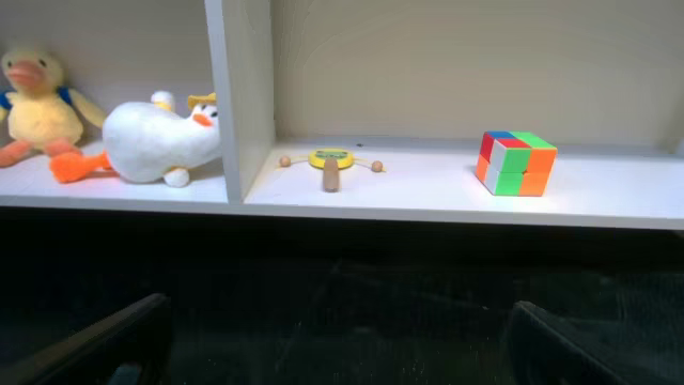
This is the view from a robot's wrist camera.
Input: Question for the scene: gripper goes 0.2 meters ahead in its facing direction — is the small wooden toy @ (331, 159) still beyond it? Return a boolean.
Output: true
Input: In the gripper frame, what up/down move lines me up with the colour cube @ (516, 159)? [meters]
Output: The gripper should go 0.049 meters down.
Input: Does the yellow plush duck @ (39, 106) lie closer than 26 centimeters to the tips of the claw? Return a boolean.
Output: false
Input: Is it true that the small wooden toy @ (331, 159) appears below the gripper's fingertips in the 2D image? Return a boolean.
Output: False.
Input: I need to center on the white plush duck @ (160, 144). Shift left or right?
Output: Left.
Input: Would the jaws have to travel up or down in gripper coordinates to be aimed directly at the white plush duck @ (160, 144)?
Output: The gripper should go down.
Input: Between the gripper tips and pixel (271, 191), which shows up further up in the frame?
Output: In the frame, pixel (271, 191) appears further up.
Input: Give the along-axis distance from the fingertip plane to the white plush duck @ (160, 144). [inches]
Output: Approximately 8.8 inches.
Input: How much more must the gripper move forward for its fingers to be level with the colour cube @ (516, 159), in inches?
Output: 8.9 inches more.
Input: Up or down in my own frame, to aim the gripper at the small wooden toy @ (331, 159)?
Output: It's down.
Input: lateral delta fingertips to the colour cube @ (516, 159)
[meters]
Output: Should be 0.157 meters to the right.
